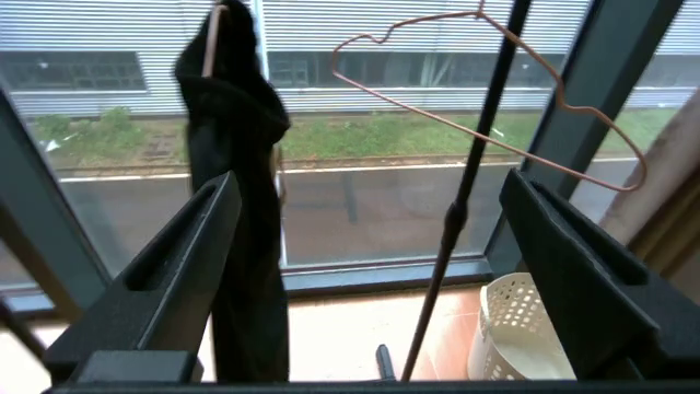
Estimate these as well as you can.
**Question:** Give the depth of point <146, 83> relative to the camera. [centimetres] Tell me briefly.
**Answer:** The depth is 78cm.

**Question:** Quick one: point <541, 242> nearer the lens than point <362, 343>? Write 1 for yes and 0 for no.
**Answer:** 1

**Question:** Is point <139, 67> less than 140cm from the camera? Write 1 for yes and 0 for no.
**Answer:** 1

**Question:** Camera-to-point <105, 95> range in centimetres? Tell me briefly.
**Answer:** About 78cm from the camera.

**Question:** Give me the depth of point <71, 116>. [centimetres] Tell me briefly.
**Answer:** Looks like 80cm.

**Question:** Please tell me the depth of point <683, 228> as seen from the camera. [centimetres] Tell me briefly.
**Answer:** 96cm, roughly.

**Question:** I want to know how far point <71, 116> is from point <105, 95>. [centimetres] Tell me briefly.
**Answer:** That's roughly 10cm.

